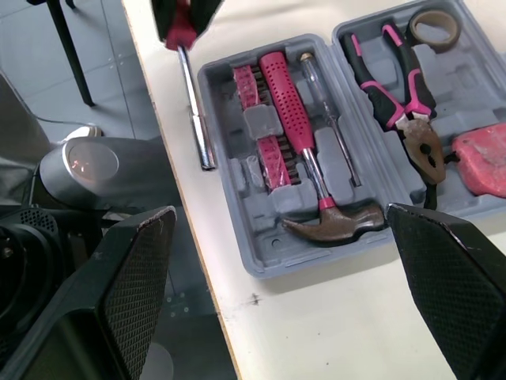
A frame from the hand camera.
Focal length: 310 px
Query: width of the pink handle near [288, 104], in centimeters? Tell me briefly.
Result: Best guess: 2.1 cm.
Query: Depth to the pink handle near [288, 104], please. Give it in centimeters. Tell me briefly.
Result: Looks like 26.7 cm.
Query: How far away from the viewer does the hammer near [337, 226] sit, in centimeters? Tell me briefly.
Result: Somewhere near 23.0 cm.
